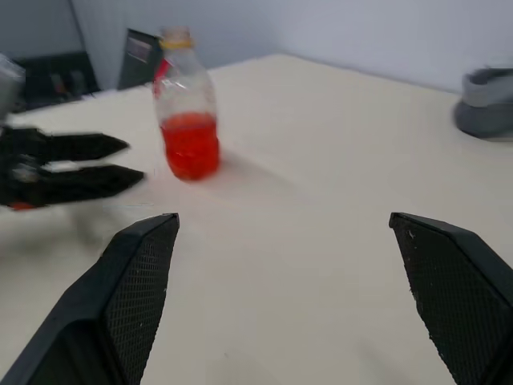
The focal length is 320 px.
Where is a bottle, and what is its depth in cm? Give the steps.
Pixel: (187, 112)
Endpoints: (174, 28), (196, 180)
Span in pixels = sqrt((196 - 174)^2 + (180 - 28)^2) = 154 px
True span: about 15.8 cm
Distance = focal length * true span / span in pixels = 320 * 15.8 / 154 = 32.8 cm
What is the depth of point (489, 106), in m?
0.395
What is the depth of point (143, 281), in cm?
7.2
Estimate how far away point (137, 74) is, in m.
0.906
